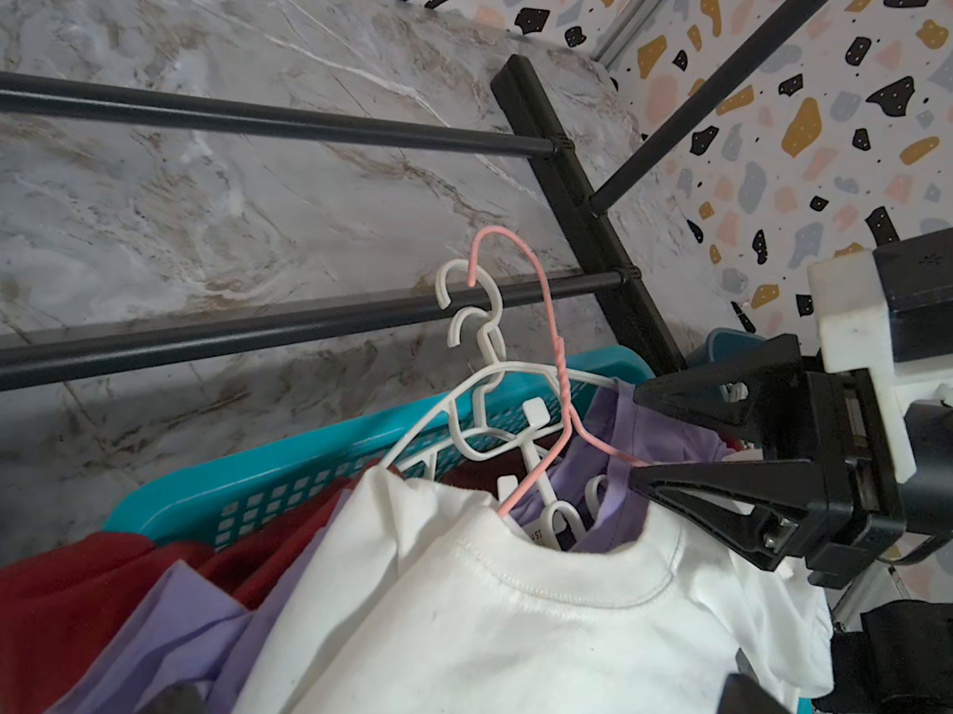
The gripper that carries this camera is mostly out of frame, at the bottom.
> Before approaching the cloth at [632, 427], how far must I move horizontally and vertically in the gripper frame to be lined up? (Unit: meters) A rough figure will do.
0.10 m right / 0.06 m down
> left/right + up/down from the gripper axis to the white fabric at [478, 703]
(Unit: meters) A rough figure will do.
0.01 m right / 0.08 m down
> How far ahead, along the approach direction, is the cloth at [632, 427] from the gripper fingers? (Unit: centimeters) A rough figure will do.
about 21 cm
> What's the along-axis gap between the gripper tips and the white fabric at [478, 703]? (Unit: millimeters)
about 59 mm
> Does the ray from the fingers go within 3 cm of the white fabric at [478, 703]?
no
